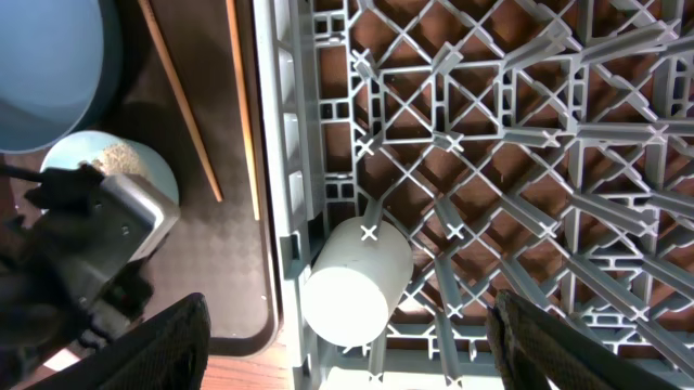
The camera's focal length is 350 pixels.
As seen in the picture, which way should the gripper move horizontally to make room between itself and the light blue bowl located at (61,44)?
right

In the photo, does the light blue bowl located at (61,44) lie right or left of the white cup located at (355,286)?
left

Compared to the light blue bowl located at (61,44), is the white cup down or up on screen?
down

